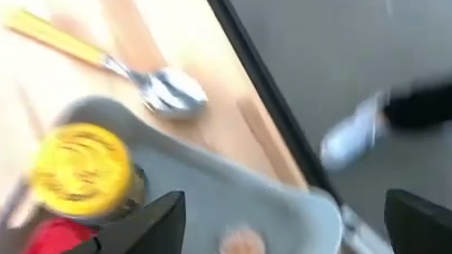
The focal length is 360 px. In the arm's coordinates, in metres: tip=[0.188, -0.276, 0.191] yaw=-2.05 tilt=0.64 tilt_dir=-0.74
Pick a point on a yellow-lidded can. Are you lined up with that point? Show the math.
Yellow-lidded can: at (86, 181)
Where the gripper would land if it went straight down: (221, 227)
Offset right in the picture ≈ -0.081 m
Offset up in the picture ≈ 0.019 m
Picture right, in the arm's axes = (cos(yaw), sin(yaw)) = (cos(-2.05), sin(-2.05)) = (-0.461, -0.887)
Picture up, in the arm's axes = (-sin(yaw), cos(yaw)) = (0.887, -0.461)
Move = offset right × picture right + offset up × picture up = -0.081 × (-0.461, -0.887) + 0.019 × (0.887, -0.461) = (0.054, 0.063) m
Target = tip + move = (0.188, -0.276) + (0.054, 0.063) = (0.242, -0.213) m
Distance to move = √(0.054² + 0.063²) = 0.083 m
Lined up (within 0.02 m)? 0.083 ≥ 0.02, so no
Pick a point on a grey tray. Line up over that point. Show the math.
Grey tray: at (234, 198)
Where the gripper would land if it went straight down: (221, 227)
Offset right in the picture ≈ 0.011 m
Offset up in the picture ≈ 0.024 m
Picture right, in the arm's axes = (cos(yaw), sin(yaw)) = (cos(-2.05), sin(-2.05)) = (-0.461, -0.887)
Picture up, in the arm's axes = (-sin(yaw), cos(yaw)) = (0.887, -0.461)
Move = offset right × picture right + offset up × picture up = 0.011 × (-0.461, -0.887) + 0.024 × (0.887, -0.461) = (0.016, -0.021) m
Target = tip + move = (0.188, -0.276) + (0.016, -0.021) = (0.204, -0.297) m
Distance to move = √(0.016² + (-0.021)²) = 0.026 m
Lined up before the move (within 0.02 m)? 0.026 ≥ 0.02, so no
